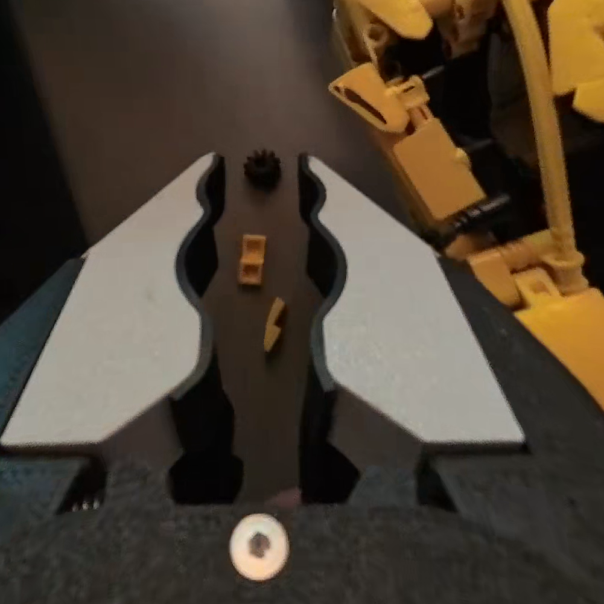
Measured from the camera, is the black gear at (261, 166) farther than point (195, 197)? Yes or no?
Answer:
Yes.
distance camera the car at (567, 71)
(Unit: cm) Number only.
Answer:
10.2
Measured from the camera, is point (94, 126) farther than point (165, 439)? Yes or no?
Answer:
Yes.
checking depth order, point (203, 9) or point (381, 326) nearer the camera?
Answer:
point (381, 326)
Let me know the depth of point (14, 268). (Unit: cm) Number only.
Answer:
15.1
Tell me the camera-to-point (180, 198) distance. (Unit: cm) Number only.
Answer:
10.8
